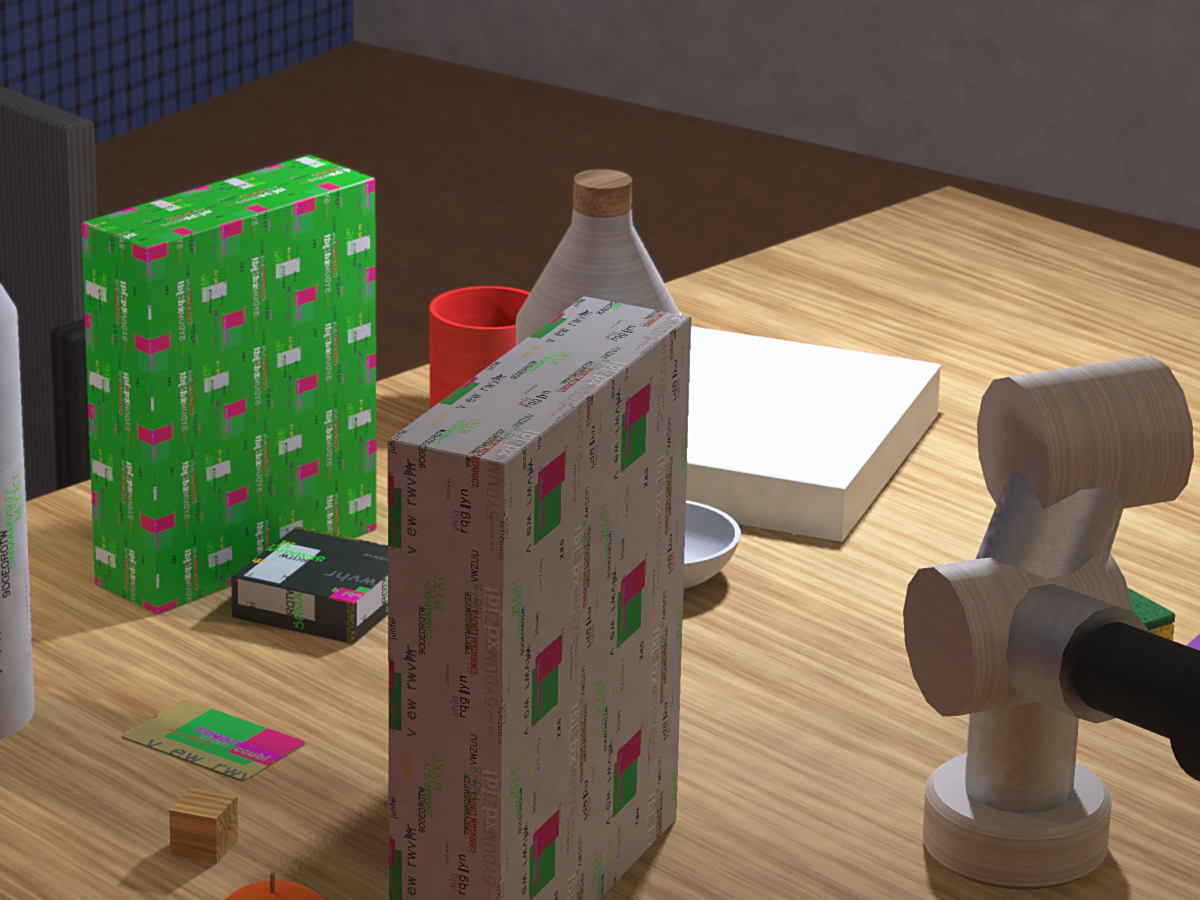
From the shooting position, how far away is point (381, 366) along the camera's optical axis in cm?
497.5

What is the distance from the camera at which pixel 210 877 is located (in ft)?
6.38

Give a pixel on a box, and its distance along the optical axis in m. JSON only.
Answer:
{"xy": [315, 585], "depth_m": 2.197}

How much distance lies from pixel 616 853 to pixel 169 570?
0.40 meters

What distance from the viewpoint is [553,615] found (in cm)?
180.8

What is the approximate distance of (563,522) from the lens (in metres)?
1.80

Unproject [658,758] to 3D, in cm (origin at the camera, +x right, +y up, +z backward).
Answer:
(3.0, -15.8, -196.7)

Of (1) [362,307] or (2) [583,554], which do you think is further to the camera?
(1) [362,307]

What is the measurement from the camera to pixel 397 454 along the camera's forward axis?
174.8 cm

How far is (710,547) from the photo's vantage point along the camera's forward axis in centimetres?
229.1

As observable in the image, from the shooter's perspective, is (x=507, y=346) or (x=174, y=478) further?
(x=507, y=346)

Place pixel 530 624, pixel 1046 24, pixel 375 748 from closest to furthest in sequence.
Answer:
pixel 530 624
pixel 375 748
pixel 1046 24

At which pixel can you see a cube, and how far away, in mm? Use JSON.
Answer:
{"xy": [203, 825], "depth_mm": 1950}

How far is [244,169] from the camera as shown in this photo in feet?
18.60

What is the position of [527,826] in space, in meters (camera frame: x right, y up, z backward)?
(-0.034, -0.179, -1.827)

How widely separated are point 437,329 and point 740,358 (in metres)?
0.21

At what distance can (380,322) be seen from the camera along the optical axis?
5117mm

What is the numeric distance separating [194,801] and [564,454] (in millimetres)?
315

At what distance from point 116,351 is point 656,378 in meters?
0.43
